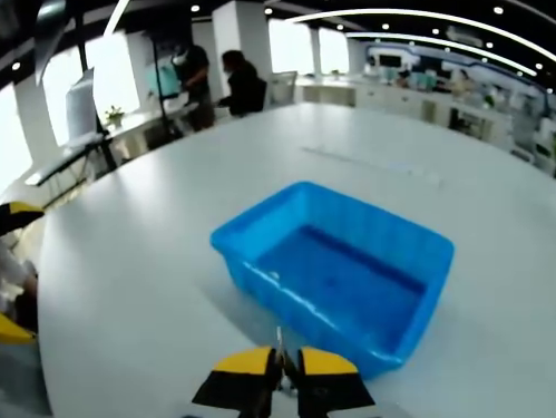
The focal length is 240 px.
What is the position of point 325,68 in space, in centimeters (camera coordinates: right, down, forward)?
(95.5, -292.9, 419.3)

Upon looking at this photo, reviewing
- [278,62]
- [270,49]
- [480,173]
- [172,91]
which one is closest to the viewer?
[480,173]

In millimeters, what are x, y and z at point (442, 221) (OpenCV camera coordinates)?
(221, 11, 261)

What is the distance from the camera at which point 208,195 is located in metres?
0.372

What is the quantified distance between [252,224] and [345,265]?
98 mm

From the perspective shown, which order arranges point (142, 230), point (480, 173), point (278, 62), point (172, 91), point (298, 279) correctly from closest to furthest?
point (298, 279) < point (142, 230) < point (480, 173) < point (172, 91) < point (278, 62)

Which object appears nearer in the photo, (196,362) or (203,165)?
(196,362)

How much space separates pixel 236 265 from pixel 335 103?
308.9cm

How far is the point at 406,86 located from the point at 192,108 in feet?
11.857

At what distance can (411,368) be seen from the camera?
124 mm

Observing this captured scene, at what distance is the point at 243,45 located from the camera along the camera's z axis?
278.3 centimetres

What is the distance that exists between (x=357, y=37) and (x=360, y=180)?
5156 millimetres

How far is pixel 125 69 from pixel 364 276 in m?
3.622

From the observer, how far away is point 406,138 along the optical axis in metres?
0.555

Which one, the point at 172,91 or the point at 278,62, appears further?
the point at 278,62

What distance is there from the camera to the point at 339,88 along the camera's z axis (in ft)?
8.859

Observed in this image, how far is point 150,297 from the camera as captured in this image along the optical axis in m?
0.207

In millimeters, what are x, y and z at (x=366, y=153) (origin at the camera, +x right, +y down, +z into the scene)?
(184, -121, 466)

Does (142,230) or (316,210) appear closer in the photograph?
(316,210)

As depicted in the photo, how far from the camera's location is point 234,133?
2.283ft

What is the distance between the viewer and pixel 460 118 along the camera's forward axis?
2.505 m

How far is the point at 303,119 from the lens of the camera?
76.2 centimetres

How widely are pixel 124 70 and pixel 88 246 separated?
3.335 meters
